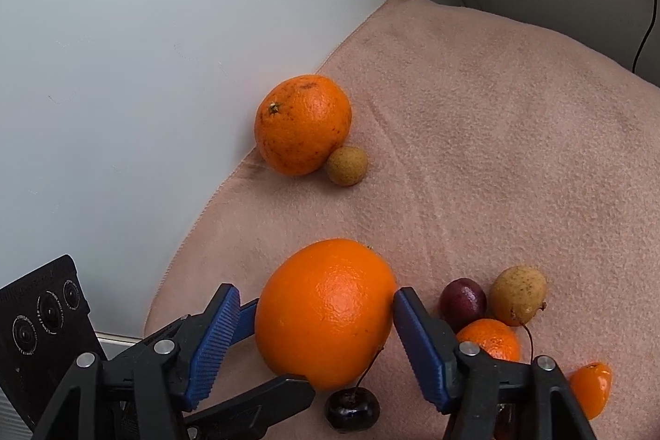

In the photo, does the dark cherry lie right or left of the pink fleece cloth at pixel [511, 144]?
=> left
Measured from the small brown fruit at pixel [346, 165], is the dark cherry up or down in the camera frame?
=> down
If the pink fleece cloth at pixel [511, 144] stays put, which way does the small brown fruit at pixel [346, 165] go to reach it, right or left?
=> right
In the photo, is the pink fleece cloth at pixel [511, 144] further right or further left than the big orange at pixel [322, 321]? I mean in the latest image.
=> right
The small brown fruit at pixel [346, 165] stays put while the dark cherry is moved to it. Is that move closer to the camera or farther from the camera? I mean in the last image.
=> farther
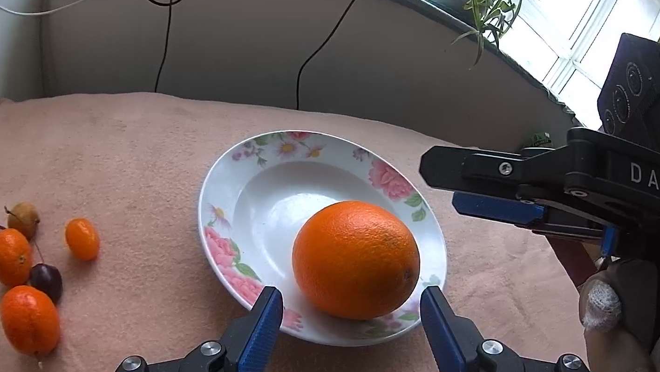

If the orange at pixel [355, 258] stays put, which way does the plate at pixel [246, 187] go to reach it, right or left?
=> right
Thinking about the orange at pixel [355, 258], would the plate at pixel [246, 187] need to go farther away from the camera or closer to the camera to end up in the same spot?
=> closer
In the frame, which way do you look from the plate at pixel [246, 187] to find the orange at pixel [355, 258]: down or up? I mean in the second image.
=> down
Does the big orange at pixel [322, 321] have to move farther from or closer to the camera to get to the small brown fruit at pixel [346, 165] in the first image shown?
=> farther
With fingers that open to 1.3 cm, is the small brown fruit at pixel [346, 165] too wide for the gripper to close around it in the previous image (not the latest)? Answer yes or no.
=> yes
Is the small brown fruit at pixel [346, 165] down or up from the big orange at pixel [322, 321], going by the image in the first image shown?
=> up
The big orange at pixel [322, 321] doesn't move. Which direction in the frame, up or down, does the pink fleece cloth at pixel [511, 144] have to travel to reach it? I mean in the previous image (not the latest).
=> down
